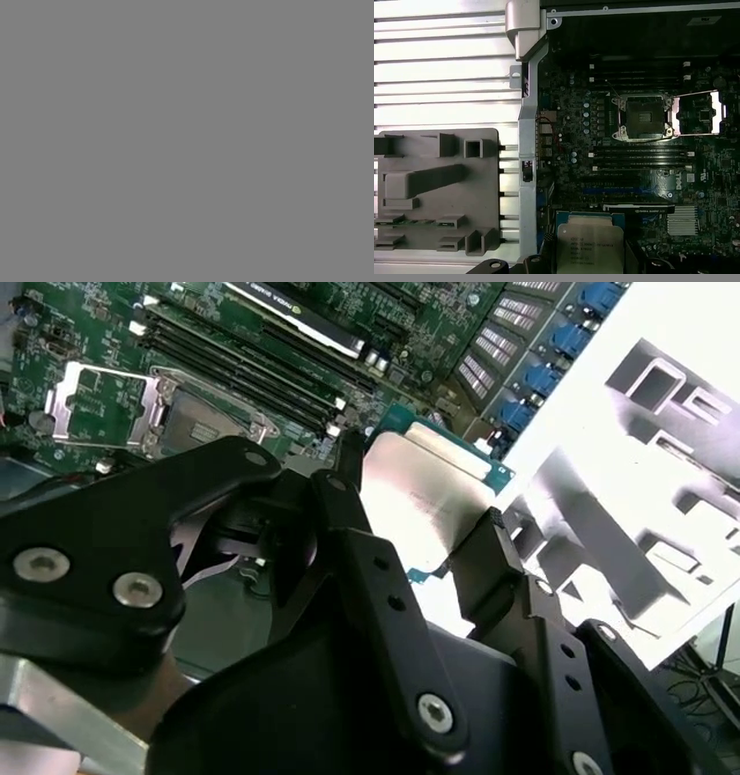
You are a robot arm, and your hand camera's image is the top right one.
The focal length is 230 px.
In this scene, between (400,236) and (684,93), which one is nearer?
(684,93)

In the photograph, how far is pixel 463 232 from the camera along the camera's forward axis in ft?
1.244

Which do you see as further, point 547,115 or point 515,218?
point 515,218

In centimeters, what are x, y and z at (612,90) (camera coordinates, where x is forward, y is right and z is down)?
(35.3, 8.6, -7.6)

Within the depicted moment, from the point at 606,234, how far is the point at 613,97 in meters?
0.260

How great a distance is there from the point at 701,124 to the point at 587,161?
18.4 cm

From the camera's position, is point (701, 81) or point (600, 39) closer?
point (600, 39)

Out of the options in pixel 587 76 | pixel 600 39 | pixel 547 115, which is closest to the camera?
pixel 600 39

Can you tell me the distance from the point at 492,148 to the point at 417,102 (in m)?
0.165

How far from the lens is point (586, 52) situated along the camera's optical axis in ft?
1.060

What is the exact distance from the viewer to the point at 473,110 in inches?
15.46

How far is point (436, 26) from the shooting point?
403mm

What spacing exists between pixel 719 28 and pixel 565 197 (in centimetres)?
28.3

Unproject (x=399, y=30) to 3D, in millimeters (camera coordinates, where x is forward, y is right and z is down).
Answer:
(409, -289, -199)

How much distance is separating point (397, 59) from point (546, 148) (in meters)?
0.324

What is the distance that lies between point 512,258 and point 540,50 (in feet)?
1.088

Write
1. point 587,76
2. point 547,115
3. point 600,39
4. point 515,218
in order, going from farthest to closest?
point 515,218 → point 587,76 → point 547,115 → point 600,39

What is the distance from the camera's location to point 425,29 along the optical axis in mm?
405

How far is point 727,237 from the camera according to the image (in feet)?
1.105

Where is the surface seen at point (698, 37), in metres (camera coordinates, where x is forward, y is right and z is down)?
(0.275, 0.174, -0.126)

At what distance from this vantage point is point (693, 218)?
0.336 metres

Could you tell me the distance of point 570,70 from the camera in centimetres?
35.9

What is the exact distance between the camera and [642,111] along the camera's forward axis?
34.9 centimetres
